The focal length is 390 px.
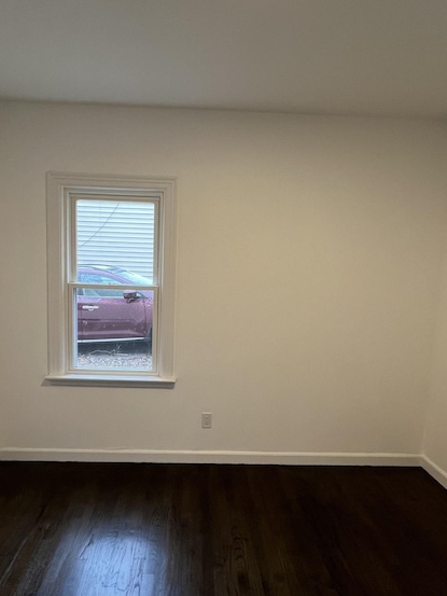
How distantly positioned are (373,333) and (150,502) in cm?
191

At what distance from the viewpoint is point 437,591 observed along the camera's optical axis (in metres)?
1.89

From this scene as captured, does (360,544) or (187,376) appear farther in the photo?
(187,376)

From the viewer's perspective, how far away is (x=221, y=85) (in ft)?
7.28

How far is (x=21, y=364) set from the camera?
2688mm

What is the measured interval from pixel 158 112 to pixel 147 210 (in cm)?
64

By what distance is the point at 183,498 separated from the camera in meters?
2.45

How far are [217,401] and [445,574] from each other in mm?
1567

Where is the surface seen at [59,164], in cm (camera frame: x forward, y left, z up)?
(256, 110, 89)

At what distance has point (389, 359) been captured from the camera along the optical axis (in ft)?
9.58

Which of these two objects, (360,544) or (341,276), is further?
(341,276)

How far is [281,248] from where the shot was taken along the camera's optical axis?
2764mm

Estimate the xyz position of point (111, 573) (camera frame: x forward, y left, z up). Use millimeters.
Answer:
(1830, 543, -1327)

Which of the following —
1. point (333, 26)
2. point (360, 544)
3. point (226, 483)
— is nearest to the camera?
point (333, 26)

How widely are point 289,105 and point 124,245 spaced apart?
142 cm

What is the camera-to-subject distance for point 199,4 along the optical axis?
1494 millimetres

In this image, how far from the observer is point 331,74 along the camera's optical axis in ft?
6.82

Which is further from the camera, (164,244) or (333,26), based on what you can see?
(164,244)

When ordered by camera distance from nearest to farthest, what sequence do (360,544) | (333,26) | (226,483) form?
1. (333,26)
2. (360,544)
3. (226,483)

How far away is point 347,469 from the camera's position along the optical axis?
9.69ft

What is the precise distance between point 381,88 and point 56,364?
270cm

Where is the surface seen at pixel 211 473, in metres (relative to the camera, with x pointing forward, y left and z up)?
(2.76, 0.09, -1.25)

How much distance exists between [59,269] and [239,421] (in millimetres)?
1692
